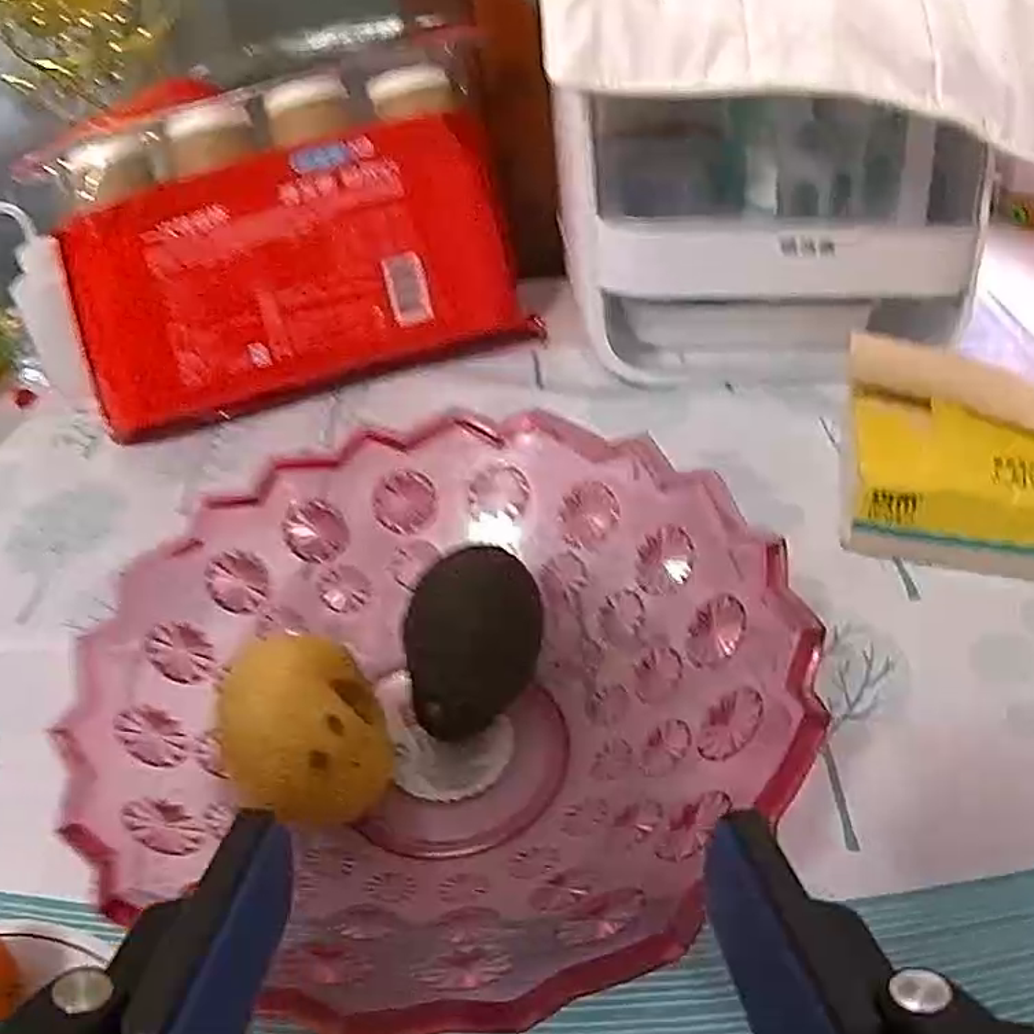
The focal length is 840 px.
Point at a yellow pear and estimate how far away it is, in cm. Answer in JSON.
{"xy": [306, 732], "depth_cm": 27.4}
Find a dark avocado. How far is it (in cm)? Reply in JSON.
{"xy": [471, 643], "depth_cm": 31.7}
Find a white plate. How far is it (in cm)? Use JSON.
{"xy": [43, 952], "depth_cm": 28.6}
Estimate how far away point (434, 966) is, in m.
0.231
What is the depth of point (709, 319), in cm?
47.0
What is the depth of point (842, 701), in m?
0.333
